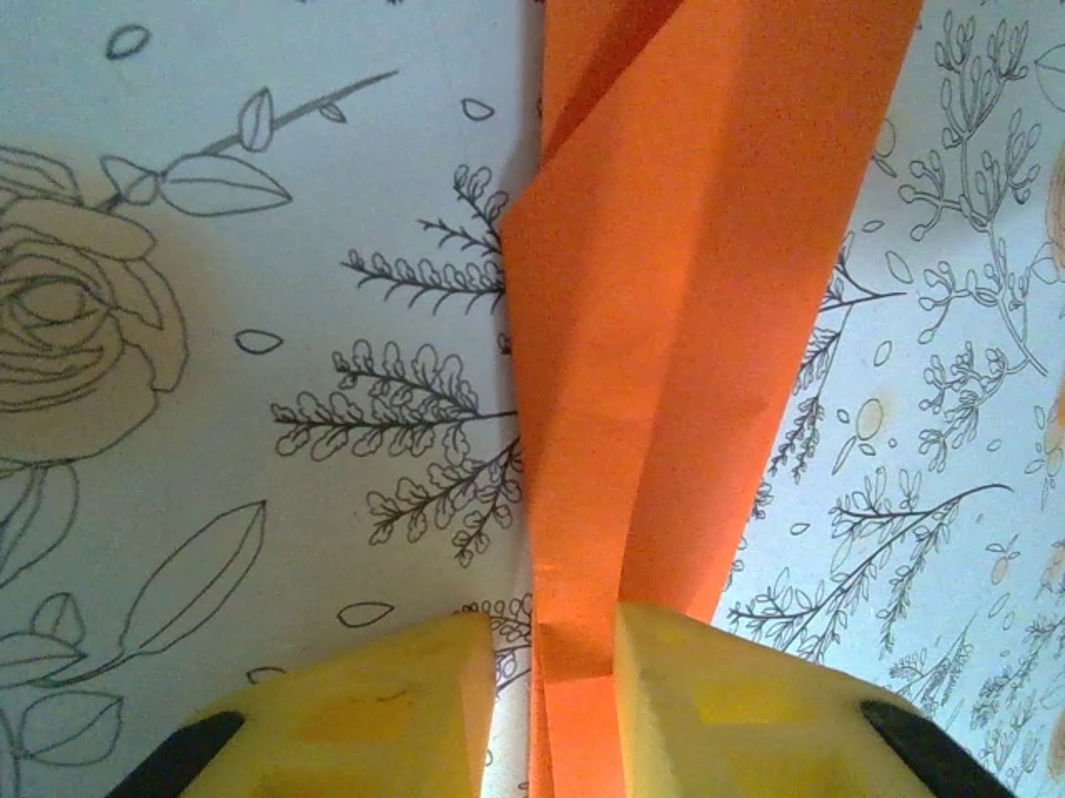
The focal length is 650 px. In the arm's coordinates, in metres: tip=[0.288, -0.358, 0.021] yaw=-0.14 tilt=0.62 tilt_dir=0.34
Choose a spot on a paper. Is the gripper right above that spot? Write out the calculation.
Paper: at (649, 406)
Going straight down, the gripper lands at: (548, 635)
Error right in the image ≈ 0.013 m
Error up in the image ≈ 0.033 m
Image right, in the arm's axes = (cos(yaw), sin(yaw)) = (cos(-0.14), sin(-0.14)) = (0.990, -0.140)
Image up, in the arm's axes = (-sin(yaw), cos(yaw)) = (0.140, 0.990)
Move = error right × image right + error up × image up = 0.013 × (0.990, -0.140) + 0.033 × (0.140, 0.990) = (0.017, 0.031) m
Goal = tip + move = (0.288, -0.358) + (0.017, 0.031) = (0.305, -0.327) m
Length of the move = √(0.017² + 0.031²) = 0.035 m
Lined up (within 0.02 m)? 0.035 ≥ 0.02, so no
